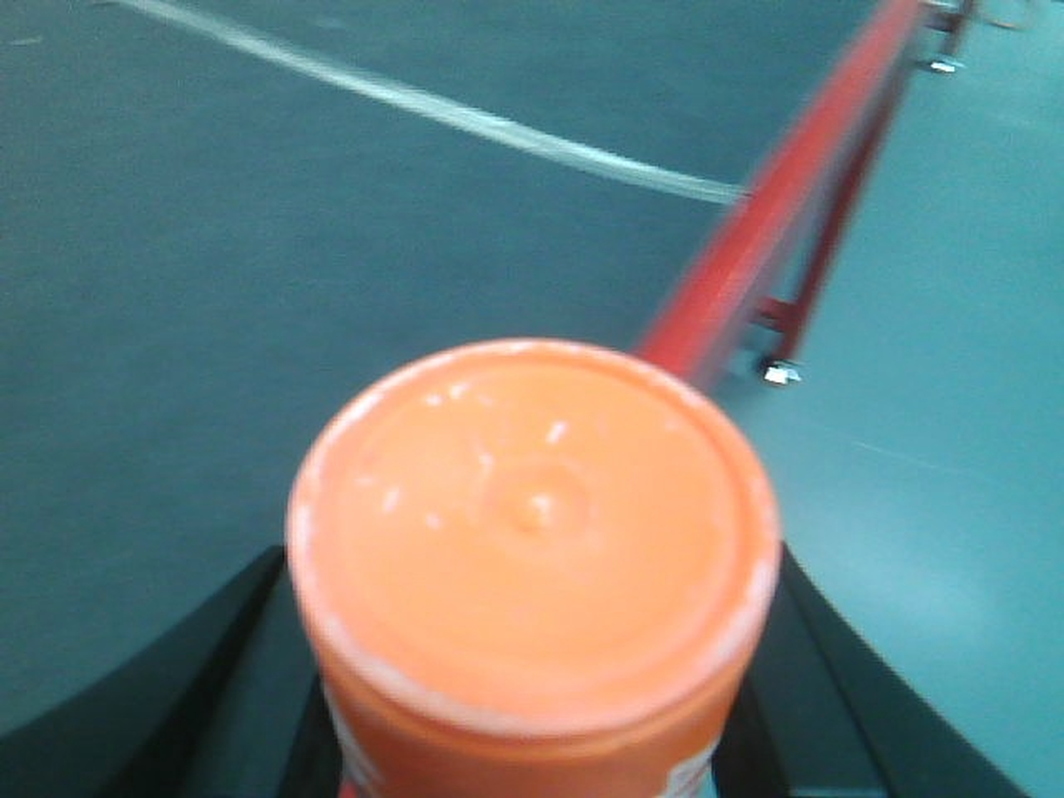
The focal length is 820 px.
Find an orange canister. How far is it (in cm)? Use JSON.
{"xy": [532, 517], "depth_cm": 8.5}
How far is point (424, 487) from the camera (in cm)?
8.7
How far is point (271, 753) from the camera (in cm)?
7.9
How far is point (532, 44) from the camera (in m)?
0.795
